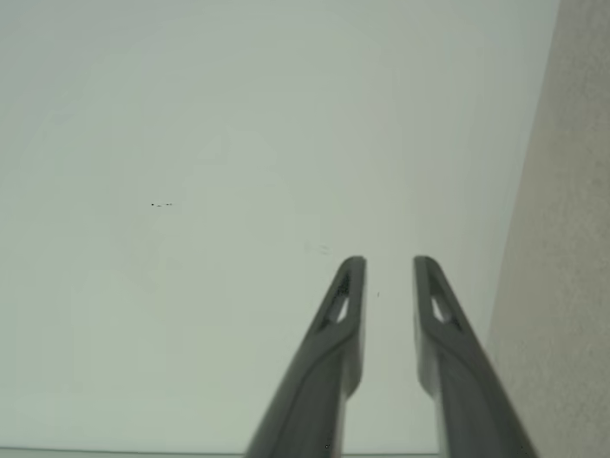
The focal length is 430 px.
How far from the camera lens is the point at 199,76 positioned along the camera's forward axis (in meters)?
0.604

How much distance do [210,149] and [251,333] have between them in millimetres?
406

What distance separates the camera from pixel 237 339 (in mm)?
916

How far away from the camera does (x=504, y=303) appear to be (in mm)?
431

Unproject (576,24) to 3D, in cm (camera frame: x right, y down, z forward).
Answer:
(18.2, -14.0, 26.1)

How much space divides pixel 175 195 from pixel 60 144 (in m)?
0.173

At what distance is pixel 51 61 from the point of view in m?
0.626

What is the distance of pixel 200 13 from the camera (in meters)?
0.556

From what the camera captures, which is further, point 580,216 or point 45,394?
point 45,394

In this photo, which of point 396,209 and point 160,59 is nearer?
point 160,59

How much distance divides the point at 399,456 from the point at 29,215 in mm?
1014

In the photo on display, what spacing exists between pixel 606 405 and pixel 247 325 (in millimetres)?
740

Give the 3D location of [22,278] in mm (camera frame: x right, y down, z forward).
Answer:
(-533, 96, 901)

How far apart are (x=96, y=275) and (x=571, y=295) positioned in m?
0.823

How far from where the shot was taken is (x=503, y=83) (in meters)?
0.522

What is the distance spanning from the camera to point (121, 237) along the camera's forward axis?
797mm

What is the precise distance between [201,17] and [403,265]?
0.467 meters

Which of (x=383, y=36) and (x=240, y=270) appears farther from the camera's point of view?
(x=240, y=270)

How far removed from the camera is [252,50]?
0.569 meters

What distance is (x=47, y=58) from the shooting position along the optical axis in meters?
0.625

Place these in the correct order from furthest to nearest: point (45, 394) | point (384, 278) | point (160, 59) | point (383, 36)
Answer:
point (45, 394)
point (384, 278)
point (160, 59)
point (383, 36)

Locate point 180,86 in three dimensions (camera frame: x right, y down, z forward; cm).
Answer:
(-16.5, -19.2, 61.9)

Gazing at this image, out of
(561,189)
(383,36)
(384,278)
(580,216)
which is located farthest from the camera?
(384,278)
